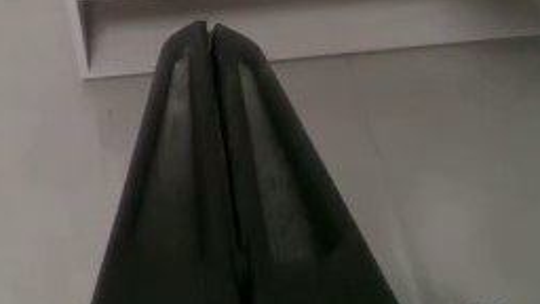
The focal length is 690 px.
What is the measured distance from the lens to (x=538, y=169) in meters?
0.79

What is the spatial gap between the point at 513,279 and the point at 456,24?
0.29 meters

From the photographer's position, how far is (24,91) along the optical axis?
2.326 ft

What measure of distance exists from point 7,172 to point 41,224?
6.8 centimetres

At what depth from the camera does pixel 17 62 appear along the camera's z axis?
0.72 m

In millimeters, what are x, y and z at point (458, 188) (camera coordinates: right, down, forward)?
(187, 35, 757)

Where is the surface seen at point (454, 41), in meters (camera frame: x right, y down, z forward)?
(0.206, -0.130, 0.827)

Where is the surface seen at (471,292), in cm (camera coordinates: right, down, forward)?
(18.3, 13.0, 70.6)

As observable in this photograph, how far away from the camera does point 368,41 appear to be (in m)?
0.80

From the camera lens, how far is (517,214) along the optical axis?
75.8 centimetres

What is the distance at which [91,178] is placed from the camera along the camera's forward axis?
682 millimetres

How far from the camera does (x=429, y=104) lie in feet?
2.61

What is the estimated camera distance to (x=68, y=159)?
686mm

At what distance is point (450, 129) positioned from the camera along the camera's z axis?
0.79 meters
